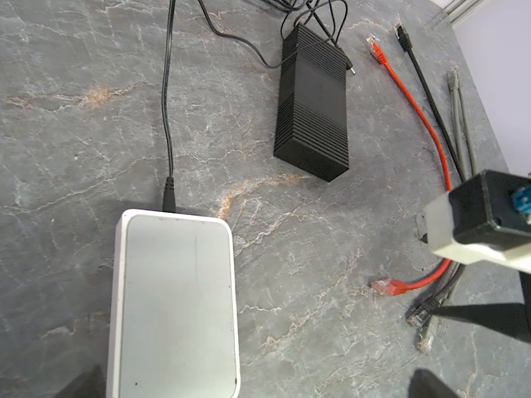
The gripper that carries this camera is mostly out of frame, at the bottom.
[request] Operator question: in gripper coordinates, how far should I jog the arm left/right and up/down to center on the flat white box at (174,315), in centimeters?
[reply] Left 3.9 centimetres and down 4.1 centimetres
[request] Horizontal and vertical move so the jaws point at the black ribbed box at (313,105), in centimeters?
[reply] Right 6.4 centimetres and up 3.8 centimetres
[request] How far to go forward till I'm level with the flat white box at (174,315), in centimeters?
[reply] 7.4 centimetres
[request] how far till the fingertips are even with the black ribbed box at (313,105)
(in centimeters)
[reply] 24.0 centimetres
